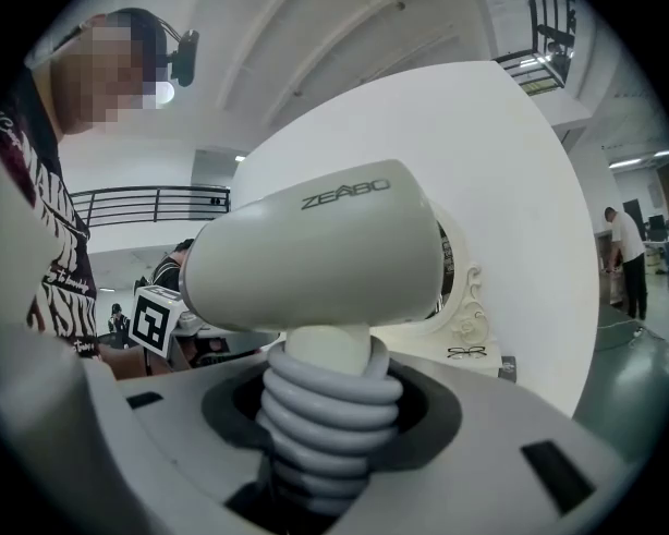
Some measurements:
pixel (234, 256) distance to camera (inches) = 2.9
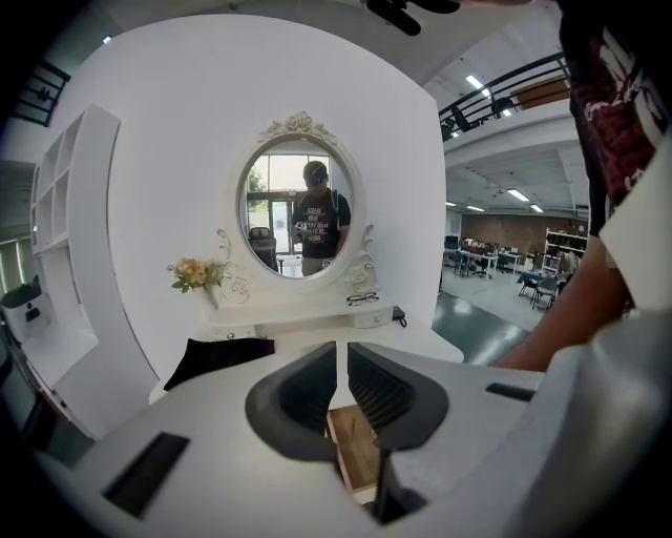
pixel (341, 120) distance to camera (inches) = 19.9
